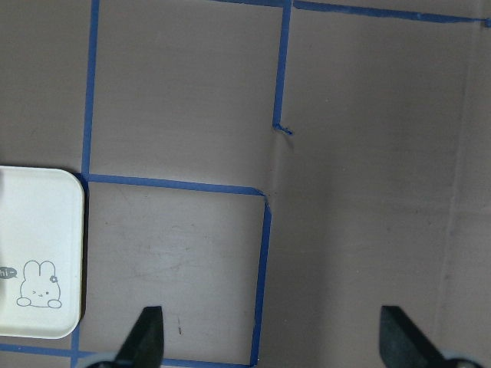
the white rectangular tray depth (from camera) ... 18.2 inches
